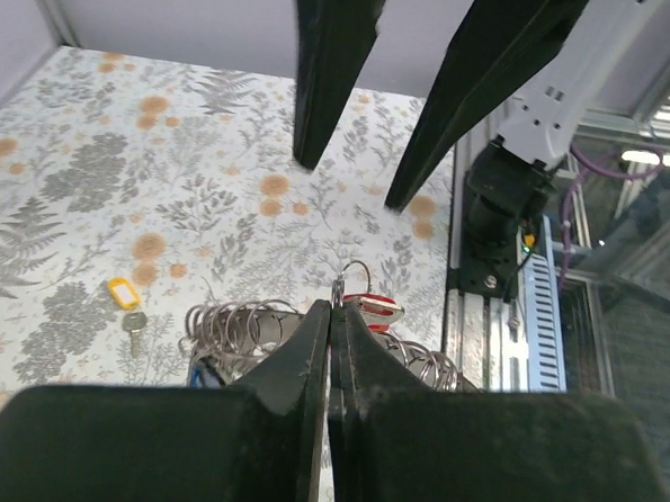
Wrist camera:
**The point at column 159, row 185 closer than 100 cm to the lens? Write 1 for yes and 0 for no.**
1

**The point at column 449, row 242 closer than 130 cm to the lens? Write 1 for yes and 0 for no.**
1

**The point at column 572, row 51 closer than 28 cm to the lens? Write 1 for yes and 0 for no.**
0

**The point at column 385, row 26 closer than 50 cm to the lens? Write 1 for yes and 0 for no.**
0

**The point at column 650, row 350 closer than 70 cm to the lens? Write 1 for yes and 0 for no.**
1

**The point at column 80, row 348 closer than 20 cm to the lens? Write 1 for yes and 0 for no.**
0

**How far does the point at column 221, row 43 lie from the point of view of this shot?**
approximately 77.1 cm

